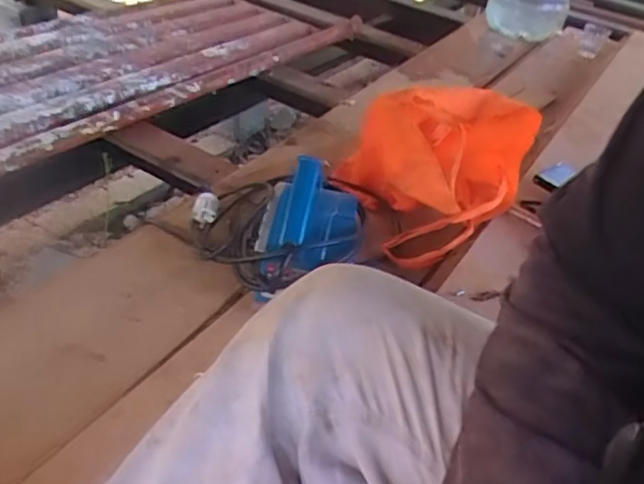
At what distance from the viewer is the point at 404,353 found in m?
0.439

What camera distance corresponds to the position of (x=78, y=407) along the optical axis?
0.659 meters

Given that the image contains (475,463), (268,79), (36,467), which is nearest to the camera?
(475,463)

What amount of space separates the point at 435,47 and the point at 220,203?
1.169 metres

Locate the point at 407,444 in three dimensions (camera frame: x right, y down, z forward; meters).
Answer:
(0.061, 0.143, 0.424)

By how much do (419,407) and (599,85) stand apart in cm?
158.3

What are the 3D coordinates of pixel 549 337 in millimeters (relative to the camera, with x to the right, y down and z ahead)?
(135, 57, 356)

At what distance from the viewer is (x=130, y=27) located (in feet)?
5.274

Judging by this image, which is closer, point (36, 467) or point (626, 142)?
point (626, 142)

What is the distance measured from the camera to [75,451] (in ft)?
2.045

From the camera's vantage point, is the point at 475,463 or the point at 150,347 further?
the point at 150,347

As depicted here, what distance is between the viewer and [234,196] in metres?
1.001

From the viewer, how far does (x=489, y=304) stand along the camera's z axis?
80.9cm

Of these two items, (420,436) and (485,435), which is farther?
(420,436)

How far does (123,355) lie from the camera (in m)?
0.732

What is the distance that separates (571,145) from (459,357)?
1.353 meters

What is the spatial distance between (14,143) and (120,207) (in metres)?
1.525

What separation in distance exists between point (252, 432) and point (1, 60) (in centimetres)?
123.7

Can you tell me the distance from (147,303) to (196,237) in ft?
0.563

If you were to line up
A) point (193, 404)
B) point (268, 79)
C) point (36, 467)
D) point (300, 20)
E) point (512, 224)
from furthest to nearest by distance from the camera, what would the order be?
point (300, 20) > point (268, 79) > point (512, 224) > point (36, 467) > point (193, 404)

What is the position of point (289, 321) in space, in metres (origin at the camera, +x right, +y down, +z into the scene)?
(-0.025, 0.063, 0.472)

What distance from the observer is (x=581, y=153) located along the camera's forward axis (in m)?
1.649

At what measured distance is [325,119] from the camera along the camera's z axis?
131.1 cm
